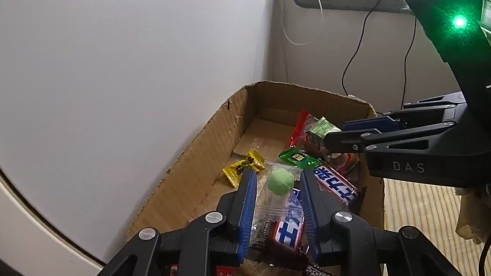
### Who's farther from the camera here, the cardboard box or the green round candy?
The cardboard box

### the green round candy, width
15 millimetres

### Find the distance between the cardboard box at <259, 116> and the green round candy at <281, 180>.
205 millimetres

